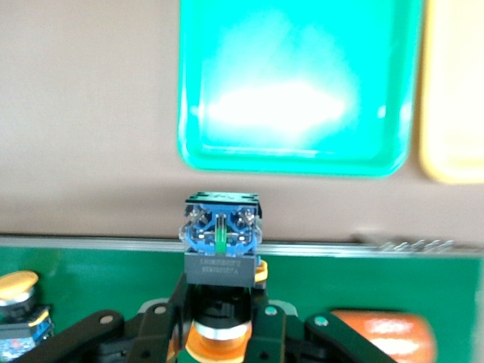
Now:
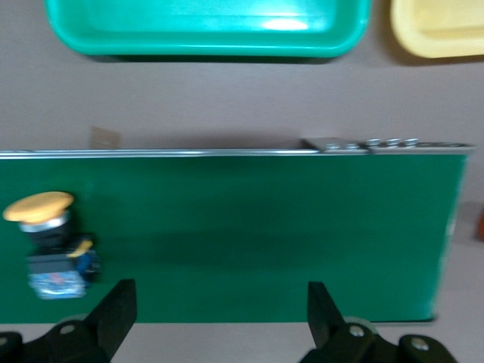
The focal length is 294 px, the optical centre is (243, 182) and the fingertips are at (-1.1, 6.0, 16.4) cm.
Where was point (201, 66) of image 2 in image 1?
[280, 180]
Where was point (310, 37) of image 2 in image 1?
[362, 163]
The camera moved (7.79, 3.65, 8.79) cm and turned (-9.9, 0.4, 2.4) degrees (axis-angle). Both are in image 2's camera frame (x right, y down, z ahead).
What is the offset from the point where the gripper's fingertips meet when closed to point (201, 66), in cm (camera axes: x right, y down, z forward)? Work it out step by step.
Match in image 1: (280, 180)
Lens distortion: small
Corrected for the turn = (280, 180) rotated by (9.9, -0.4, -2.4) degrees = (277, 127)
Shift in x = 277 - 201 = 76 px
Pixels from centre = 277 - 243 = 34 px
Depth = (focal length * move right - pixels from centre * move ahead) / shift = (294 * 7.79 - 34 * 8.79) / 76 = (2290.26 - 298.86) / 76 = 1991.4 / 76 = 26.2 cm
Right of the camera: about -3.8 cm
Down from the camera: about -10.5 cm
Offset = (right, down, depth) - fingertips = (-3.8, -10.5, 26.2) - (-1.1, 6.0, 16.4) = (-2.7, -16.5, 9.8) cm
Would closing now pinch that exact spot? no
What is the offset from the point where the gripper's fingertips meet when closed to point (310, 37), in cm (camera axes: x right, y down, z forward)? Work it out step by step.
Match in image 1: (362, 163)
Lens distortion: small
Corrected for the turn = (362, 163) rotated by (9.9, -0.4, -2.4) degrees = (361, 106)
Shift in y = 106 - 37 = 69 px
Pixels from centre = 106 - 182 = -76 px
Depth = (focal length * move down - pixels from centre * move ahead) / shift = (294 * 3.65 - (-76) * 8.79) / 69 = (1073.1 - (-668.04)) / 69 = 1741.14 / 69 = 25.2 cm
Right of the camera: about 5.8 cm
Down from the camera: about -12.6 cm
Offset = (right, down, depth) - fingertips = (5.8, -12.6, 25.2) - (-1.1, 6.0, 16.4) = (6.9, -18.6, 8.8) cm
Would closing now pinch that exact spot? no
